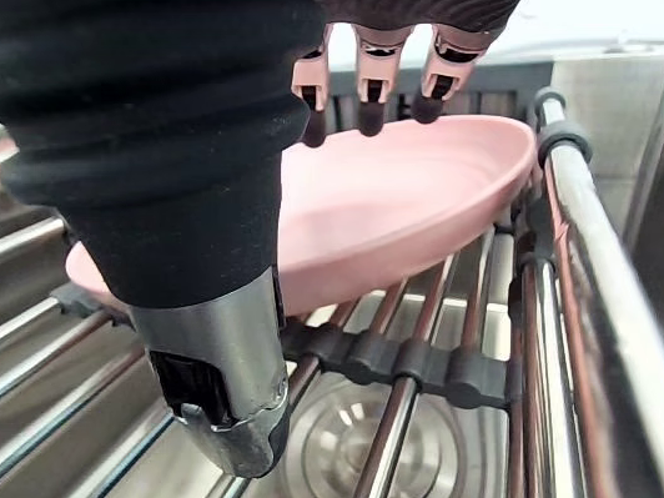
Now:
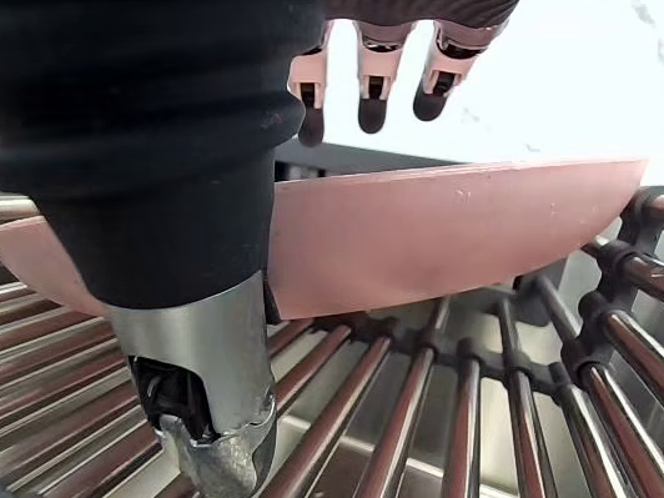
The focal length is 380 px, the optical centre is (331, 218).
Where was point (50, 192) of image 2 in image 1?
on the gripper
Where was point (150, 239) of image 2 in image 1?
on the gripper
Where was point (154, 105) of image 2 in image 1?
on the gripper
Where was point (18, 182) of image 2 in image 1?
on the gripper
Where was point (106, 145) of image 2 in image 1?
on the gripper
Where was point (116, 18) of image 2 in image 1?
on the gripper
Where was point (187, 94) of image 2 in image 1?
on the gripper
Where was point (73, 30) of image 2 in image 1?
on the gripper
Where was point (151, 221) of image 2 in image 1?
on the gripper
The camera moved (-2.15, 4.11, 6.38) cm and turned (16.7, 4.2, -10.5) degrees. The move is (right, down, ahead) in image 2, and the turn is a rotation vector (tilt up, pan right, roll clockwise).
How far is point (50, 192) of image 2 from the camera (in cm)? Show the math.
Same point in image 1: it moves with the camera, so can't triangulate
Depth by eye ≈ 4.4 cm
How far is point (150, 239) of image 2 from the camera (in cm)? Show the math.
Same point in image 1: it moves with the camera, so can't triangulate
Depth by eye ≈ 5.0 cm
